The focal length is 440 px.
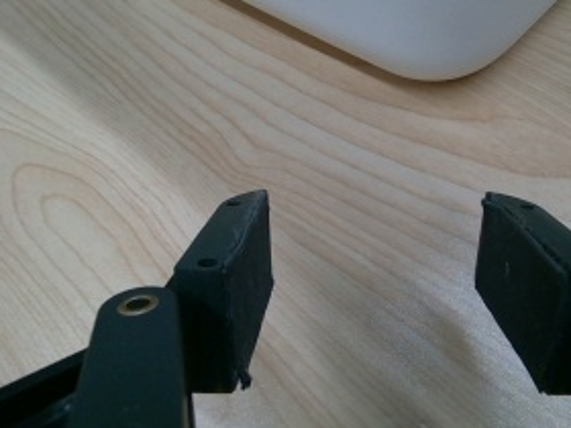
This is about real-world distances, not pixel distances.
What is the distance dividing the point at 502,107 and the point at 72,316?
158 millimetres

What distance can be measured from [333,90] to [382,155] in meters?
0.04

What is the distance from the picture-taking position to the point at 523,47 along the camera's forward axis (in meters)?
0.16

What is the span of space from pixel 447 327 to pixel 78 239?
121mm

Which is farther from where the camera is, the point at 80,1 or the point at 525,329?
the point at 80,1

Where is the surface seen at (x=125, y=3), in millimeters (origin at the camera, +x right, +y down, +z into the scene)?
(-78, -104, 227)

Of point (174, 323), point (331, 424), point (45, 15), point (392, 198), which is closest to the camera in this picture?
point (174, 323)

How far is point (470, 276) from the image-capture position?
122 mm

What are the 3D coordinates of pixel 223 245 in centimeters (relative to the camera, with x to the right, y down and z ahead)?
(-1.1, 0.6, 8.1)

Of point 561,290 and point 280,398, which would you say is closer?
point 561,290

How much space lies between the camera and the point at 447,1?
0.12 metres

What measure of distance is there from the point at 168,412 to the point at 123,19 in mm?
213

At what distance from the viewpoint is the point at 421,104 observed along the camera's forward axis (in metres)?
0.16

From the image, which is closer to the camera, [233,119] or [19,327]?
[19,327]

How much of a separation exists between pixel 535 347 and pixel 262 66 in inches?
5.87

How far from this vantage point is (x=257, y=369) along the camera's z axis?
0.398 feet

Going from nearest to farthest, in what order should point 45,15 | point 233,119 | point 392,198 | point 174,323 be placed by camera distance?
point 174,323 → point 392,198 → point 233,119 → point 45,15

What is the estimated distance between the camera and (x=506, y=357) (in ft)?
0.36

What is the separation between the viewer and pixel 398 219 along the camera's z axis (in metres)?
0.14

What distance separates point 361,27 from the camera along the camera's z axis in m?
0.15

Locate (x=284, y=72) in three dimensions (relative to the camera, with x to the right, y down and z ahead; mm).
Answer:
(0, -57, 180)

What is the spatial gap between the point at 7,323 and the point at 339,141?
0.12 m

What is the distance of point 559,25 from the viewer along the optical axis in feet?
0.55
